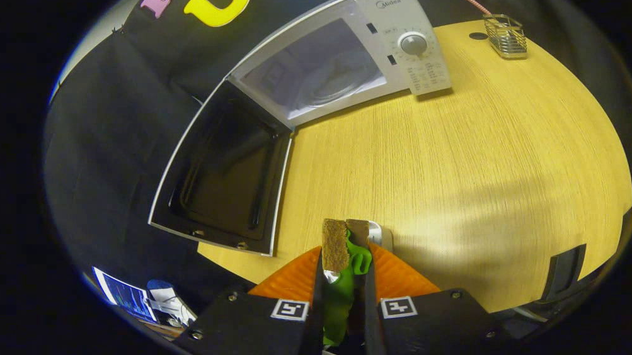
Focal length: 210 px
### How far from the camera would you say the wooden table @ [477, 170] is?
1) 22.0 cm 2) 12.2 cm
1

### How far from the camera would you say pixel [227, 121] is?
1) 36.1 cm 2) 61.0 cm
1

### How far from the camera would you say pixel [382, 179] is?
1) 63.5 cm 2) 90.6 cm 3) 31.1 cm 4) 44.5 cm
3

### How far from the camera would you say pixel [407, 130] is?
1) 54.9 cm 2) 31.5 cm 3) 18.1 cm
2

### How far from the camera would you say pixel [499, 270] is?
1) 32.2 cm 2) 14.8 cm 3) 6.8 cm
2

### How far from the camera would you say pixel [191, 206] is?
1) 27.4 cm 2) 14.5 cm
1

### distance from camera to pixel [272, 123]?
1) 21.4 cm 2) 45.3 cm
2

